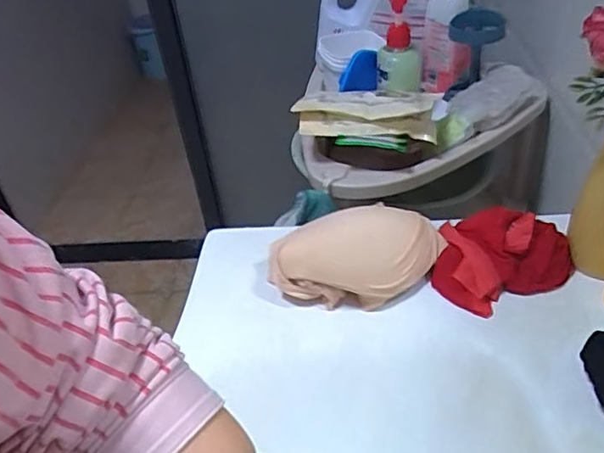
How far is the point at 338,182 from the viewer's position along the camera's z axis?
666 millimetres

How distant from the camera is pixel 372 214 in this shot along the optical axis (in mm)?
537

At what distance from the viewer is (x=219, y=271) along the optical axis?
0.568 metres

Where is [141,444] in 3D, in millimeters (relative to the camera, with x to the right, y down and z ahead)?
(-78, 107, 281)

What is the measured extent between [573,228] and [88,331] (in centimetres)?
46.6

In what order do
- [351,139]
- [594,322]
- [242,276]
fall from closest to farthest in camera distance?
[594,322] < [242,276] < [351,139]

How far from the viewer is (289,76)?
61.78 inches

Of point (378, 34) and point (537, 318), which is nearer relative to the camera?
point (537, 318)

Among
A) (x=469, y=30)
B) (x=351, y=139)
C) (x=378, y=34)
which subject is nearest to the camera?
(x=351, y=139)

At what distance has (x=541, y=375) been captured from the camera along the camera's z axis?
0.439 metres

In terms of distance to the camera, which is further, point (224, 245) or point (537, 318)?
point (224, 245)

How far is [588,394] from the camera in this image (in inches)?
16.26

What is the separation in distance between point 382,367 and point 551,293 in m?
0.167

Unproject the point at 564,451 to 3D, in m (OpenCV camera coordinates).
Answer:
(0.186, 0.160, 0.393)

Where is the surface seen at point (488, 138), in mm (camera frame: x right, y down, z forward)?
(239, -113, 715)

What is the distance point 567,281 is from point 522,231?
6.1cm

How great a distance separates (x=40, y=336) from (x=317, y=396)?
0.931 ft

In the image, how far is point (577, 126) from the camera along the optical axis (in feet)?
2.615

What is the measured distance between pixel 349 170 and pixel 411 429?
32.1cm

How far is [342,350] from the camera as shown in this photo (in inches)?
19.49

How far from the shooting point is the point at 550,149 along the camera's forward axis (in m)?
0.867

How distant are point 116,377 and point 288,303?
0.855ft
